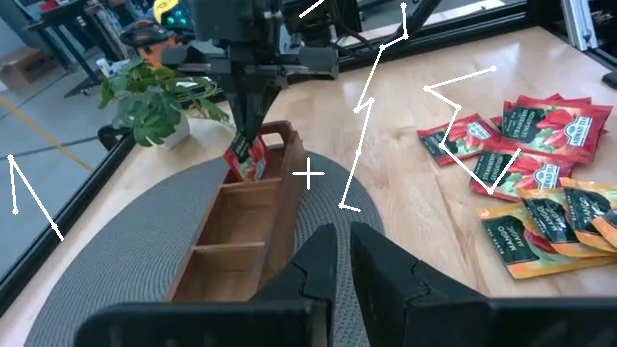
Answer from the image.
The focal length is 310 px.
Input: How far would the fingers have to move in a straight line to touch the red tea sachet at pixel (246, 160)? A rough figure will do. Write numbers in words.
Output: twenty-five centimetres
